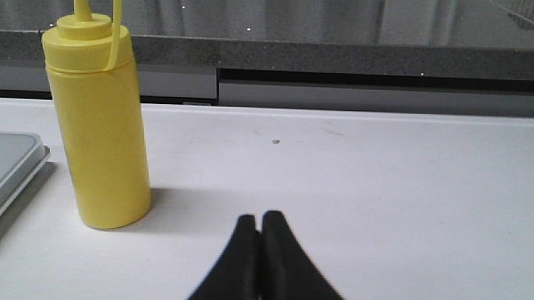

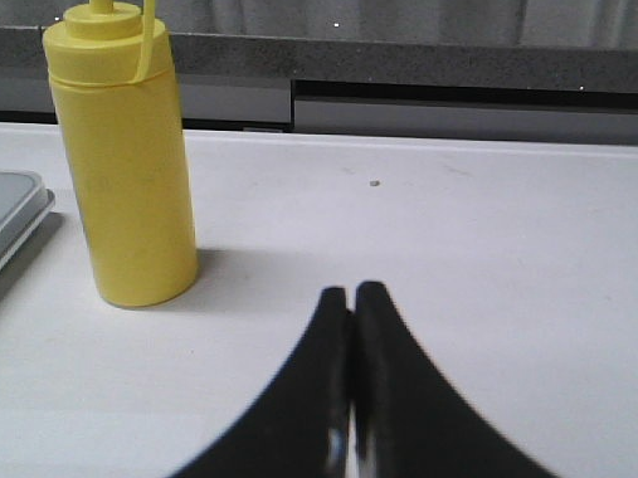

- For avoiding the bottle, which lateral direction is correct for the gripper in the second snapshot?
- Right.
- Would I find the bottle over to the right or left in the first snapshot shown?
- Left.
